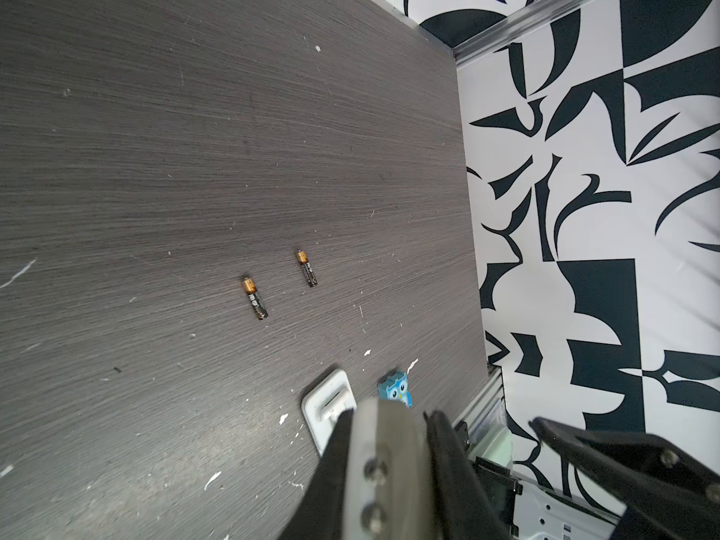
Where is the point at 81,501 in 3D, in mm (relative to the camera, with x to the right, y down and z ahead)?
(-197, 155, 245)

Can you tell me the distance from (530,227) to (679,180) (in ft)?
0.833

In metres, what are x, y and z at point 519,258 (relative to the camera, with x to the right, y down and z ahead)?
(0.379, -0.025, 0.676)

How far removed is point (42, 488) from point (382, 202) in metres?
0.417

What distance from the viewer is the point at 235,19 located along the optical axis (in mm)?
318

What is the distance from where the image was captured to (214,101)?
0.305 meters

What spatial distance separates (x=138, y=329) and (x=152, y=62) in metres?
0.211

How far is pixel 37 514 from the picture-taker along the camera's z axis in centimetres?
23.1

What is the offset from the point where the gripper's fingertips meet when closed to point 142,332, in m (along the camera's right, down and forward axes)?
(-0.184, -0.001, 0.172)

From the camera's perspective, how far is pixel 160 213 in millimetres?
276

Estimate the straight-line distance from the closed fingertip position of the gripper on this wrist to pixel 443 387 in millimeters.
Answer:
534

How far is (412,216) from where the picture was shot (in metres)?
0.521

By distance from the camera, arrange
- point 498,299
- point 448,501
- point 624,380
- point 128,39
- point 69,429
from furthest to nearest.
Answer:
point 498,299, point 624,380, point 128,39, point 69,429, point 448,501

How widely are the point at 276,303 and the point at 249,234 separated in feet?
0.246

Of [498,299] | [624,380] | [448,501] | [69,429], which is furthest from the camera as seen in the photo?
[498,299]

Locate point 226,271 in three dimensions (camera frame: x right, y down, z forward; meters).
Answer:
(-0.129, 0.000, 0.311)

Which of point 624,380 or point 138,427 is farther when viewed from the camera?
point 624,380

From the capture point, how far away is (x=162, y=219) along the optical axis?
0.276m

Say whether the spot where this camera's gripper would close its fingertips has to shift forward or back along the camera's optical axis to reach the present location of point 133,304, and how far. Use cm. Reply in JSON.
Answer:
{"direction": "forward", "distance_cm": 16.8}

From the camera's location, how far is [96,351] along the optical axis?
0.249 meters

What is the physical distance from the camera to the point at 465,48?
2.135 feet

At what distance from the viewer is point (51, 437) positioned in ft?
0.769

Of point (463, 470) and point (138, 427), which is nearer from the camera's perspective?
point (463, 470)

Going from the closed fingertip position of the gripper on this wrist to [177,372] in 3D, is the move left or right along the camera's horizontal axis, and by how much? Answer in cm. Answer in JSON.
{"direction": "left", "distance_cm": 16.6}

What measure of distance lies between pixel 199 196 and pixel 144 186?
0.133 ft

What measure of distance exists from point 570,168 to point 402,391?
20.86 inches

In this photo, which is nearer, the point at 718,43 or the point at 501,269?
the point at 718,43
